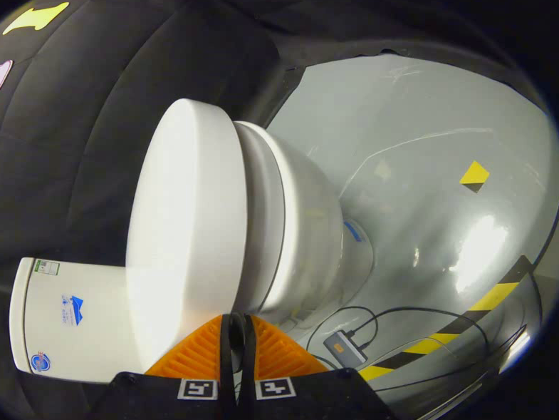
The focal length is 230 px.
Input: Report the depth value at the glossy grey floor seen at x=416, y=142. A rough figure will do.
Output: 45 centimetres.
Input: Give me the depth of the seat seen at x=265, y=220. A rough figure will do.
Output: 16 centimetres.
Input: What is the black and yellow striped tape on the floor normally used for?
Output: Marking hazards or boundaries
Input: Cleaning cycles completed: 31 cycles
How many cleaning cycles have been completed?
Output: A total of 31 cycles have been completed.
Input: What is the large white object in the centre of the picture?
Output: It is a toilet.
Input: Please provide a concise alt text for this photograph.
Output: A wide-angle view from above an orange-fingered gripper shows a white toilet on a shiny grey floor beside dark padded fabric.
